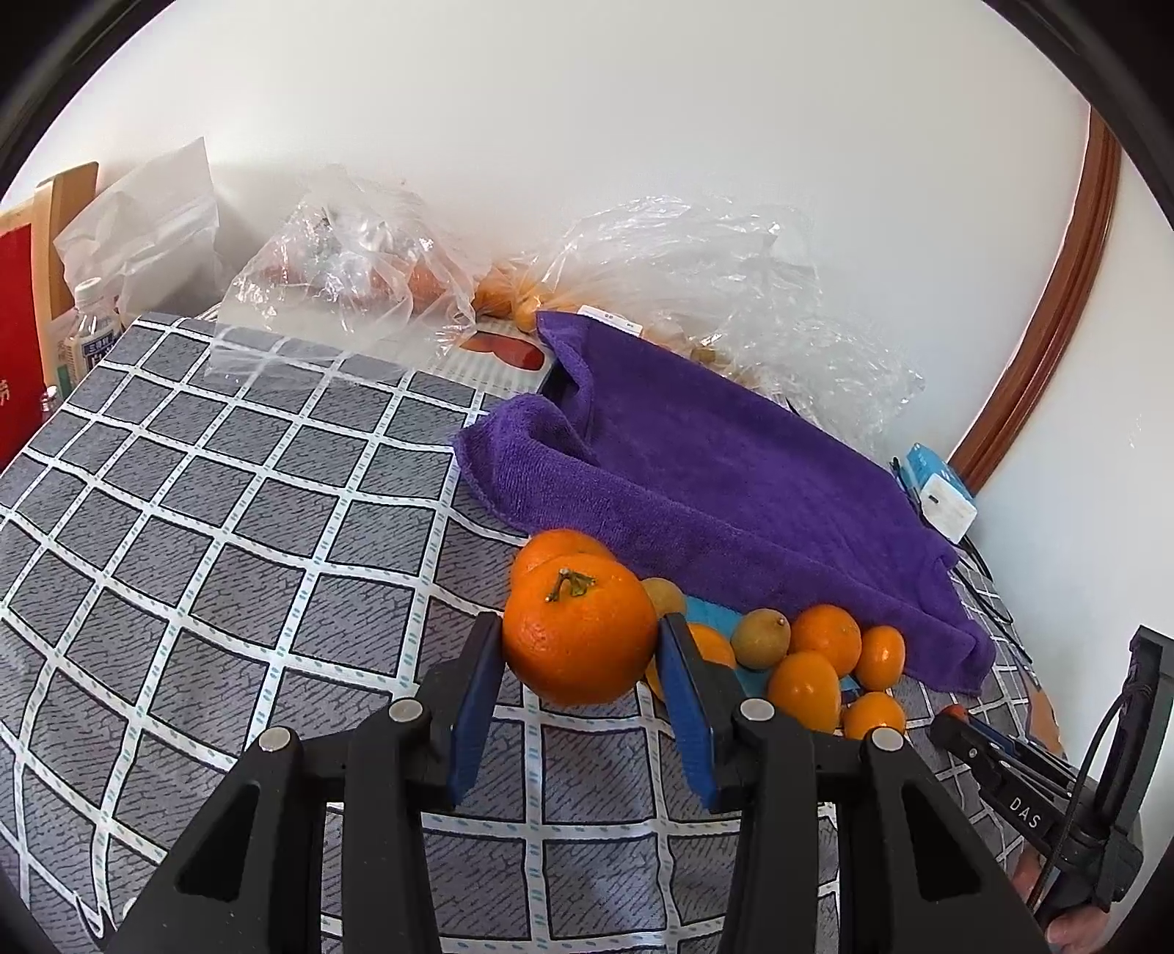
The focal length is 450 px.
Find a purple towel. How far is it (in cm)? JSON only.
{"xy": [711, 488], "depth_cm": 27.0}
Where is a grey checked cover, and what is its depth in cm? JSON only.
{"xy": [221, 561], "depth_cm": 12.4}
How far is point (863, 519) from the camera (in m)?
0.34
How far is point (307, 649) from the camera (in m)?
0.12
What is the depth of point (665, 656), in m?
0.10
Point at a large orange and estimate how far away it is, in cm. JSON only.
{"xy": [580, 617], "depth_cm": 10.1}
